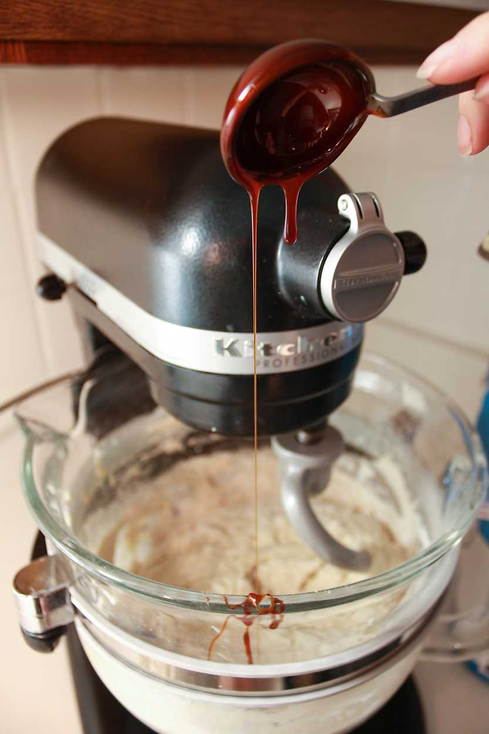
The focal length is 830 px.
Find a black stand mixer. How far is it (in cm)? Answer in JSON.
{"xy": [198, 288], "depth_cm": 37.8}
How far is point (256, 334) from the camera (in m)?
0.382
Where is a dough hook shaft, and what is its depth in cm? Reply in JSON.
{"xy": [308, 482], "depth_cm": 46.4}
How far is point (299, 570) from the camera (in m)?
0.539
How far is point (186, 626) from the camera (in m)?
0.402
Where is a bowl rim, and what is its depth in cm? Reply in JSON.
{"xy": [290, 598], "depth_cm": 37.9}
